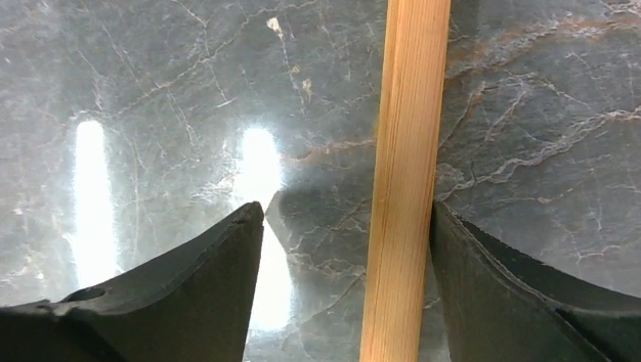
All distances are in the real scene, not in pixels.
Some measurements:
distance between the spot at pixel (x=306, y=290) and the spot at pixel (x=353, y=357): 30 mm.
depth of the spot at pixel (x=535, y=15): 136 mm.
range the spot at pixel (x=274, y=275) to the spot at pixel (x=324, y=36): 90 mm.
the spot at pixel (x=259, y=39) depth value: 159 mm.
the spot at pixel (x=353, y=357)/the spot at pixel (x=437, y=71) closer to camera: The spot at pixel (x=437, y=71).
